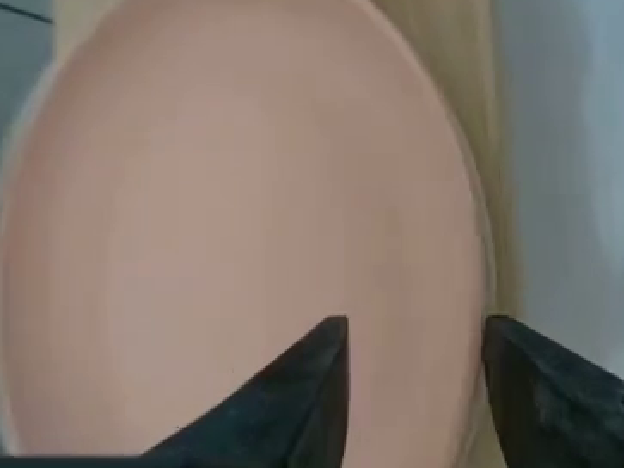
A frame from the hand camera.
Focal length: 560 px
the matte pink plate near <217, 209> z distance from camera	19.5 cm
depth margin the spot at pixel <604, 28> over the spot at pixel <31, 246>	6.7 cm
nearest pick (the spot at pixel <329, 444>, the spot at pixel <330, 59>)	the spot at pixel <329, 444>
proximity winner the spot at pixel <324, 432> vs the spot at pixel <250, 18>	the spot at pixel <324, 432>
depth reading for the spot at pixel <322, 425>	7.5 cm
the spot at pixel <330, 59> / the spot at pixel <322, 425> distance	11.4 cm
